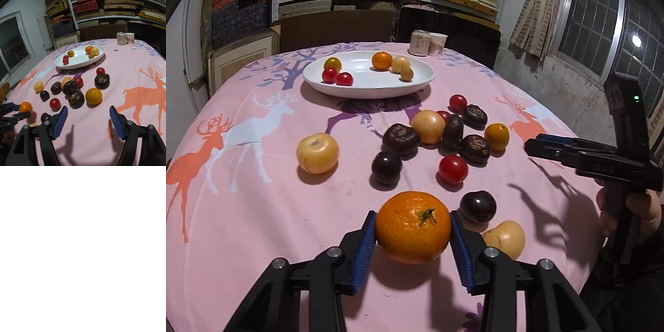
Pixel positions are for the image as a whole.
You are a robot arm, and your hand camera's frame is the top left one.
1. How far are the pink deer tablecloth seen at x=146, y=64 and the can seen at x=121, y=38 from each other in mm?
293 mm
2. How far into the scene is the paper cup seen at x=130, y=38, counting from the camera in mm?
406 mm
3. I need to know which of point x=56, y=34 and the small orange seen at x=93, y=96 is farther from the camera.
Point x=56, y=34
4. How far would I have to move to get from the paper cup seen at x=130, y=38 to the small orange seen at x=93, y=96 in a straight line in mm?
510 mm
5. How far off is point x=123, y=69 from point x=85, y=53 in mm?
250 mm
